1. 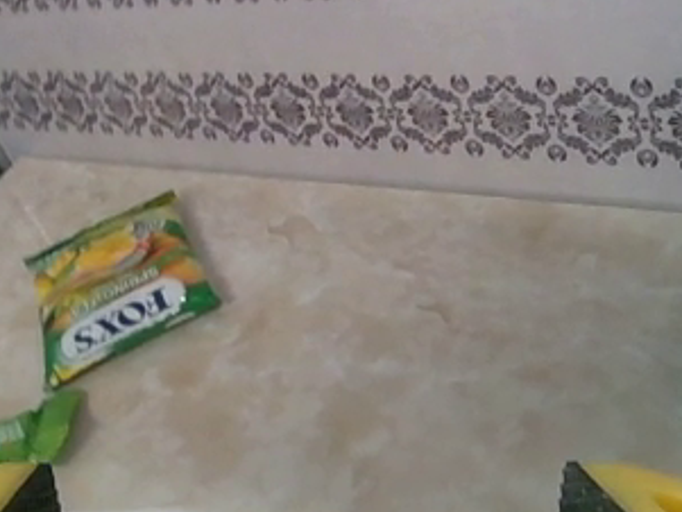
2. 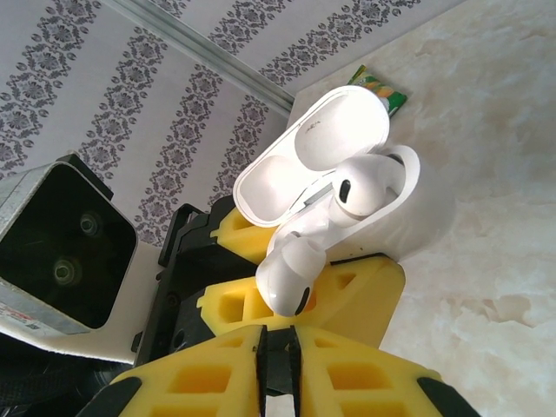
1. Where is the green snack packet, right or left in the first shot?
Left.
